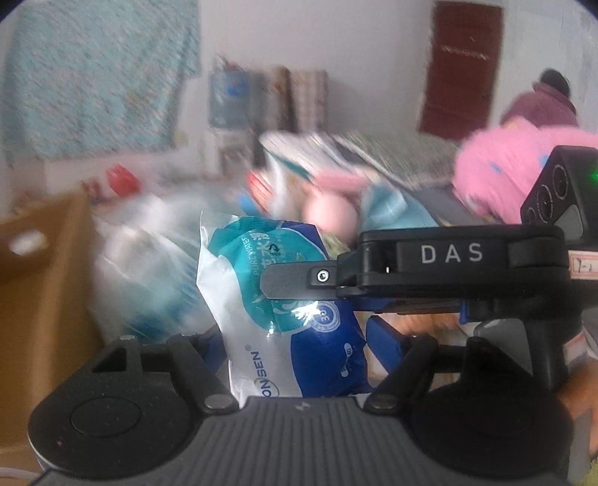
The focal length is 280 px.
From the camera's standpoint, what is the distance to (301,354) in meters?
0.12

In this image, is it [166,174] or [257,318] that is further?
[166,174]

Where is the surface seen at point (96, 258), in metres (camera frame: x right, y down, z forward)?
(-0.202, 0.005, 0.216)

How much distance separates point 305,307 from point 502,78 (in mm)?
2674

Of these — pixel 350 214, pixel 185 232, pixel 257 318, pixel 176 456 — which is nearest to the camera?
pixel 176 456

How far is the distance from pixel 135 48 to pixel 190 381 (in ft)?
6.22

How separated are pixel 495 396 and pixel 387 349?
59 mm

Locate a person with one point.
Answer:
(542, 104)

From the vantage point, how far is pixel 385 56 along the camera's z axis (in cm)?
183.8

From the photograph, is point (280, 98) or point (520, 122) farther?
point (280, 98)

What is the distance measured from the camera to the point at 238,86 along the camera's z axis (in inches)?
54.61

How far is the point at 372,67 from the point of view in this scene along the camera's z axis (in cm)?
185.2

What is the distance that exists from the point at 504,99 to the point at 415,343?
8.646ft

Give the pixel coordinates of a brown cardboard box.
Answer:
(40,284)

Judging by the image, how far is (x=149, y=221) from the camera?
259 mm

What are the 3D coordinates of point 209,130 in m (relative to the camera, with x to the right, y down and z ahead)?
(-0.590, -0.775, 1.563)

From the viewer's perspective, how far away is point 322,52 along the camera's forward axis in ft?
5.34

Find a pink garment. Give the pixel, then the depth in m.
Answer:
[501, 172], 0.519 m

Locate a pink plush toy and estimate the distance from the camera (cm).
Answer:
(329, 213), 36.6 cm

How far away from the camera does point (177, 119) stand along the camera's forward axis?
4.947 feet

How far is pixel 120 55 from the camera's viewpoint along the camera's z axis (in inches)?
41.81
